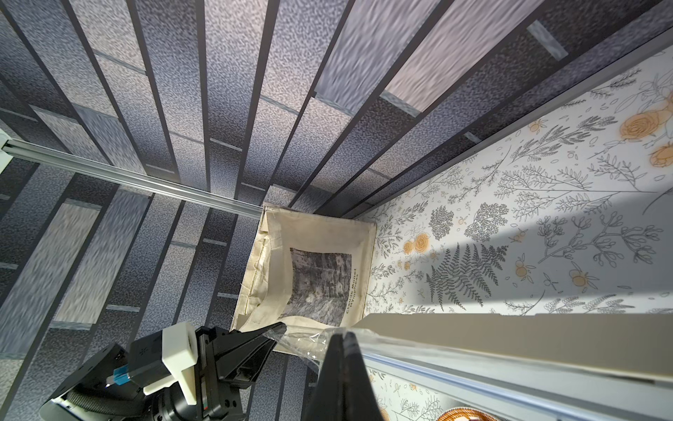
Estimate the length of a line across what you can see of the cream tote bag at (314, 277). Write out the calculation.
Actual size ~ 33.4 cm
Edge pixels: (246, 266), (366, 287)
Size in pixels = sqrt((366 - 246)**2 + (287 - 266)**2) = 122 px
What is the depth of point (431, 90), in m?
0.379
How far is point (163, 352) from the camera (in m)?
0.209
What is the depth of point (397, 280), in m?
0.533
